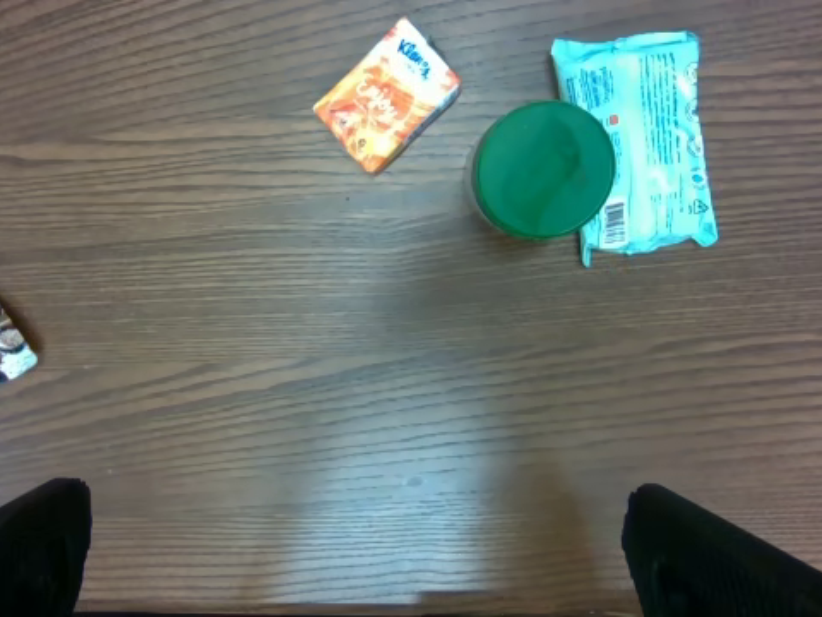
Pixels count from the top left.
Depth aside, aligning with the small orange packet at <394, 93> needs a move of 1.7 cm right and 5.0 cm up.
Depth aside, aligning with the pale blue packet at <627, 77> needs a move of 14.3 cm right and 5.9 cm up.
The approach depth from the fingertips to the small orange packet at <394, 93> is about 27.0 cm.
